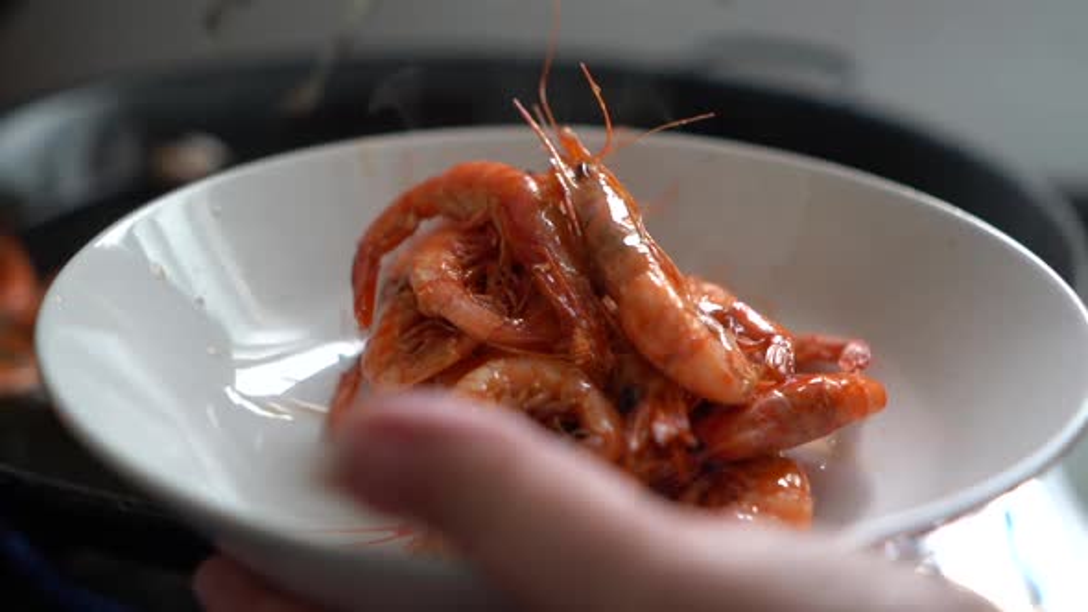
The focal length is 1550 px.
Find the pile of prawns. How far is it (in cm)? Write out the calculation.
Location: (600, 330)
Endpoints: (373, 225), (821, 435)
Span in the image = √((821 − 373)² + (435 − 225)²) = 495 px
Real span ≈ 10.6 cm
Distance = focal length × real span / span in the image = 1550 × 10.6 / 495 = 33.2 cm
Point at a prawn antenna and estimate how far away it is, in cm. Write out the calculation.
Location: (603, 111)
Endpoints: (583, 63), (611, 152)
Span in the image = √((611 − 583)² + (152 − 63)²) = 93 px
Real span ≈ 2.2 cm
Distance = focal length × real span / span in the image = 1550 × 2.2 / 93 = 36.7 cm
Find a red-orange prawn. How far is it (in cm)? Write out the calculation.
Location: (644, 279)
Endpoints: (519, 105), (729, 400)
Span in the image = √((729 − 519)² + (400 − 105)²) = 362 px
Real span ≈ 7.5 cm
Distance = focal length × real span / span in the image = 1550 × 7.5 / 362 = 32.1 cm
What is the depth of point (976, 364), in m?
0.346
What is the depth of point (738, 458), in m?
0.311
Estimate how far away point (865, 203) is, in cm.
38.6
